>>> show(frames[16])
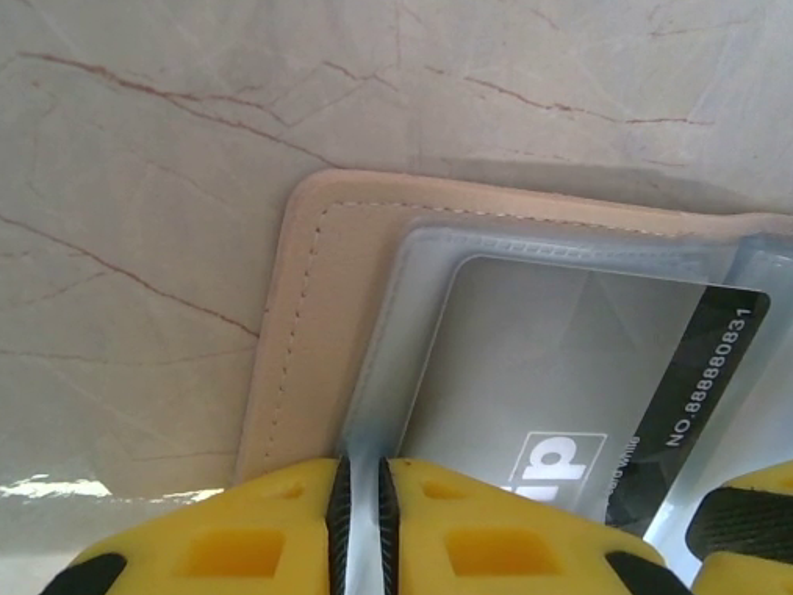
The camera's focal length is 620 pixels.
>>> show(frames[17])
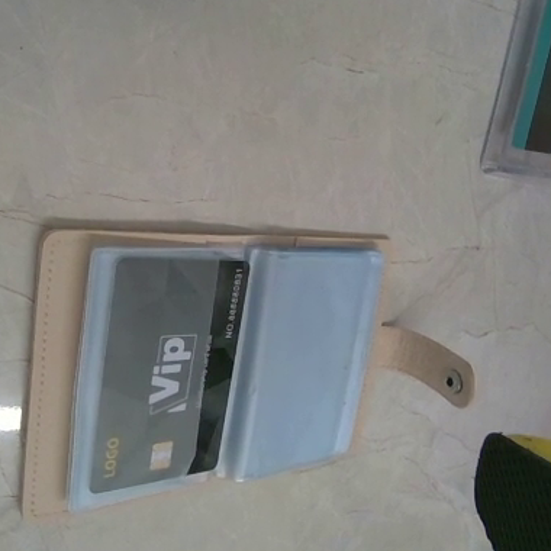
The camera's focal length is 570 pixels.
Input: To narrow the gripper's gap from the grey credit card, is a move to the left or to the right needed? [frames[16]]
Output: Right.
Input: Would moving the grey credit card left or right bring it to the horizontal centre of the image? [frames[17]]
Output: Right.
